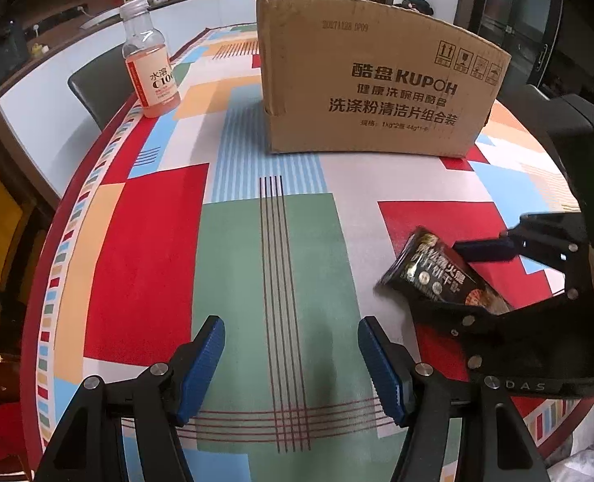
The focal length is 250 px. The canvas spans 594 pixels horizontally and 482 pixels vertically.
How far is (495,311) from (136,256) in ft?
0.911

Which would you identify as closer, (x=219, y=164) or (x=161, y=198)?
(x=161, y=198)

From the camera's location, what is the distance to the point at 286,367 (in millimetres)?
136

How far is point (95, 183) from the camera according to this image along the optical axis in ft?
0.722

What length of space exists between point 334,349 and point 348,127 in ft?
0.595

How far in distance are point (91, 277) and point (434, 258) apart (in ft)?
0.882

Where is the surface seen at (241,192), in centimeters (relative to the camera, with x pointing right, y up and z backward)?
(-4.7, 4.2, -20.8)

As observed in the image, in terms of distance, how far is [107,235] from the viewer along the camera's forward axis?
182 mm

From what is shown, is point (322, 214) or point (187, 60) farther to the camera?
point (187, 60)

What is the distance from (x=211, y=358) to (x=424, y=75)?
9.61 inches

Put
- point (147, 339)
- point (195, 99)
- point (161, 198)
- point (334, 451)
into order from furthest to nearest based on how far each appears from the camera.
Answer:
1. point (195, 99)
2. point (161, 198)
3. point (147, 339)
4. point (334, 451)

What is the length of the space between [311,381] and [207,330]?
74 mm

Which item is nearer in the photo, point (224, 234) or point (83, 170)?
point (224, 234)

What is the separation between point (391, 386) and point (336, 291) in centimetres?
9.7

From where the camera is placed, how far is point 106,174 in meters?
0.228

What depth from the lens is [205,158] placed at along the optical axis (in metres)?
0.234

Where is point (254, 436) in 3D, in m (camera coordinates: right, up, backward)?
(-0.024, -0.113, -0.111)

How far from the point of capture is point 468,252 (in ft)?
0.527

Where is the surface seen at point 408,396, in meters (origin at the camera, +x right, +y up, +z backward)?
(0.034, -0.046, -0.059)

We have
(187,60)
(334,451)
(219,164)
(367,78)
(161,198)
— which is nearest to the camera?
(334,451)

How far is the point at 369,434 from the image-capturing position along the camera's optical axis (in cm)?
11.2

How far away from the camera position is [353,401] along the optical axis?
0.124 meters

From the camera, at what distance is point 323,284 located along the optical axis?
16.5 cm
